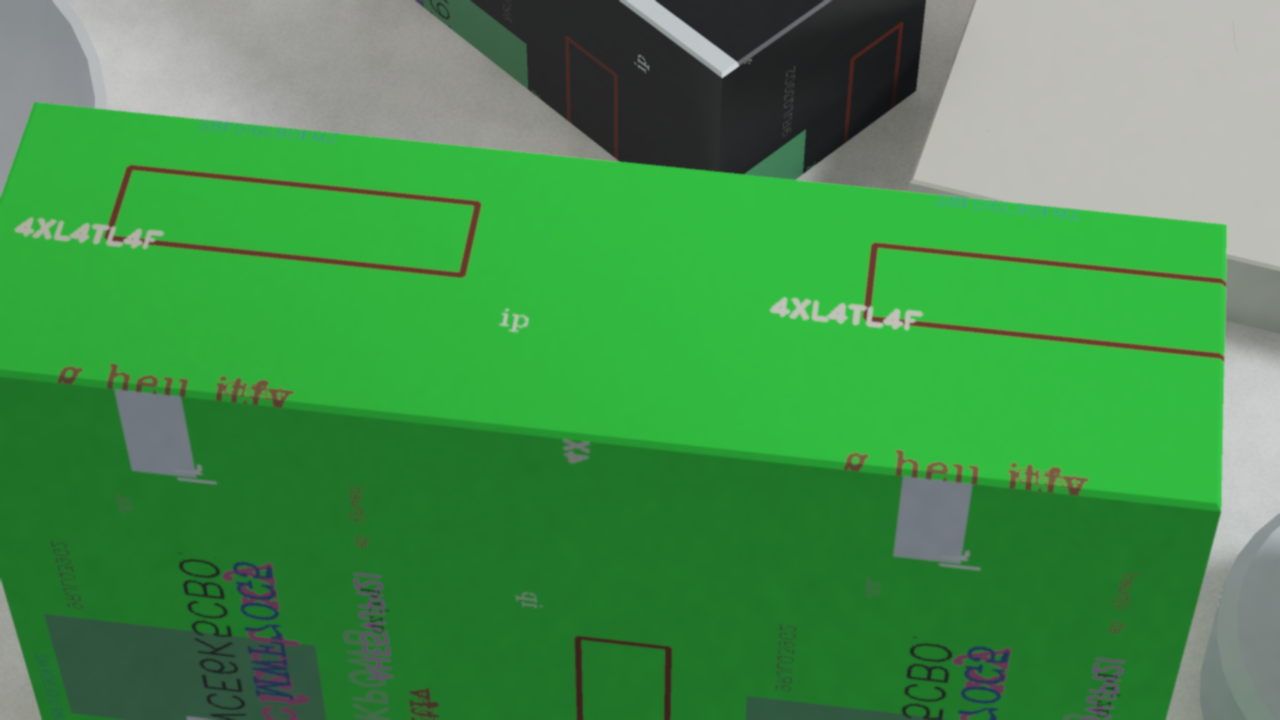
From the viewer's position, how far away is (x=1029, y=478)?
43.7 cm

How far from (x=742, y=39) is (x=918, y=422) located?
1.128 feet

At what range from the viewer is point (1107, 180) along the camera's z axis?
2.613 ft

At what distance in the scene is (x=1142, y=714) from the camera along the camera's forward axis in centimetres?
48.0

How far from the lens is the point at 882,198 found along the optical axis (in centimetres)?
47.1

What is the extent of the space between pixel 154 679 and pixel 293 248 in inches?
3.59

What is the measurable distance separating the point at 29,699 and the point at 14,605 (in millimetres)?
235

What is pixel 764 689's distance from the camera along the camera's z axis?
489mm

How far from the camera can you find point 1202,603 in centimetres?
74.5

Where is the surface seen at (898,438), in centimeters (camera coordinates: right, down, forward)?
(3.8, 1.2, 44.2)

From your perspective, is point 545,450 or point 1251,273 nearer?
point 545,450

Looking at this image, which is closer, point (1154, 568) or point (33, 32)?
point (1154, 568)

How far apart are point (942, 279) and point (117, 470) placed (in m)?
0.130

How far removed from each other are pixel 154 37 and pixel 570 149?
127mm

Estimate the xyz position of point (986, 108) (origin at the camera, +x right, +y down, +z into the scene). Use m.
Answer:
(0.093, -0.068, 0.812)

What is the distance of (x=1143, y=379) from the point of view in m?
0.449

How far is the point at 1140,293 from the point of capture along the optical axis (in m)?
0.459

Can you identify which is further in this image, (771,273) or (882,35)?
(882,35)

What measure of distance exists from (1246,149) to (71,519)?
1.378 feet

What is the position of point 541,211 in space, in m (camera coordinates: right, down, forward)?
(-0.015, -0.023, 0.469)

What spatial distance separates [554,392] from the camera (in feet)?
1.466
